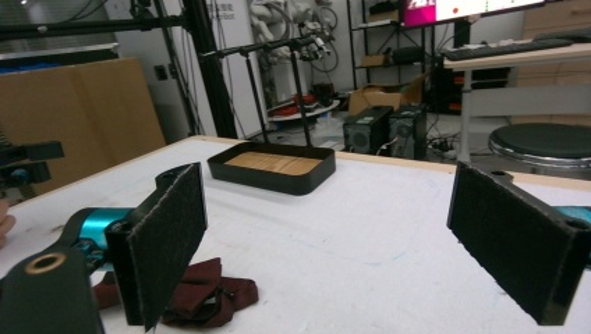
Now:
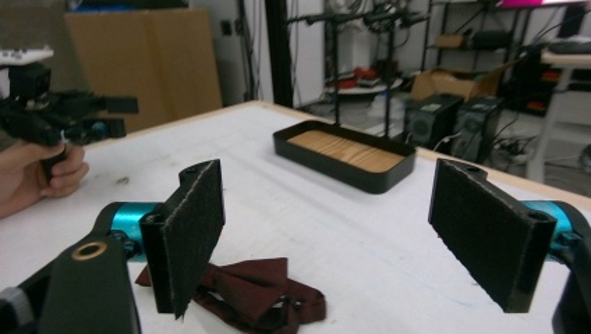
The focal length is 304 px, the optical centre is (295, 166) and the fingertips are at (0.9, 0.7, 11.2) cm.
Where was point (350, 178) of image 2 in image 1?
[279, 186]
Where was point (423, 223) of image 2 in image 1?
[344, 210]
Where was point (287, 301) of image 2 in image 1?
[220, 291]
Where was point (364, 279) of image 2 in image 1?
[292, 263]
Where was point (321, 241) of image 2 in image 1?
[255, 242]
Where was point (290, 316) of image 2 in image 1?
[223, 303]
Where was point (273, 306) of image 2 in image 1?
[208, 300]
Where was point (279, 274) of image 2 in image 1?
[212, 272]
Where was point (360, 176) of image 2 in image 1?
[286, 181]
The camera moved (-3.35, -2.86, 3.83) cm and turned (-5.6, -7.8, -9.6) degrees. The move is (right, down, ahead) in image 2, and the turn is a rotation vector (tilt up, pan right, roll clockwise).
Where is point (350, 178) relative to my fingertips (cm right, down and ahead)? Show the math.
Same point in image 1: (279, 186)
Lens distortion: small
Corrected for the turn = (279, 186) rotated by (5.6, 7.8, 9.6) degrees = (320, 157)
Disparity in x = 320 - 350 = -30 px
Pixels from centre = 320 - 295 = 25 px
Depth = (focal length · move right - pixels from centre · move ahead) / disparity = (304 · (-3.35) - 25 · 3.83) / (-30) = (-1018.4 - 95.75) / (-30) = -1114.15 / (-30) = 37.1 cm
Right of the camera = (x - centre x) · depth / focal length = (350 - 295) · 37.1 / 304 = 6.7 cm
Down from the camera = (y - centre y) · depth / focal length = (178 - 166) · 37.1 / 304 = 1.5 cm
From the fingertips = (right, down, depth) - fingertips = (6.7, 1.5, 37.1) - (0.9, 0.7, 11.2) = (5.8, 0.8, 25.9) cm
Between the fingers? no
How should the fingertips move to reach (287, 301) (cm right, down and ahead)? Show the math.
Same point in image 1: (220, 291)
Lens distortion: small
Corrected for the turn = (220, 291) rotated by (5.6, 7.8, 9.6) degrees = (248, 245)
Disparity in y = 245 - 301 = -56 px
Pixels from centre = 245 - 166 = 79 px
Depth = (focal length · move down - pixels from centre · move ahead) / disparity = (304 · (-2.86) - 79 · 3.83) / (-56) = (-869.44 - 302.57) / (-56) = -1172.01 / (-56) = 20.9 cm
Right of the camera = (x - centre x) · depth / focal length = (287 - 295) · 20.9 / 304 = -0.5 cm
Down from the camera = (y - centre y) · depth / focal length = (301 - 166) · 20.9 / 304 = 9.3 cm
From the fingertips = (right, down, depth) - fingertips = (-0.5, 9.3, 20.9) - (0.9, 0.7, 11.2) = (-1.4, 8.6, 9.7) cm
Between the fingers? no
